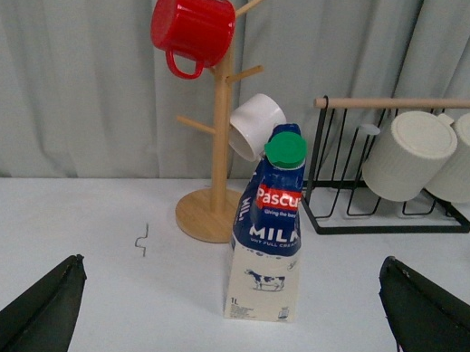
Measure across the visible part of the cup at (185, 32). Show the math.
True size ≈ 9.0 cm
Edges: (151, 22), (228, 46)
Apparent size = √((228 - 151)² + (46 - 22)²) = 81 px
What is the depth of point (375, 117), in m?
0.55
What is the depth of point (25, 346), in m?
0.07
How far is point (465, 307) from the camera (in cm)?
7.8
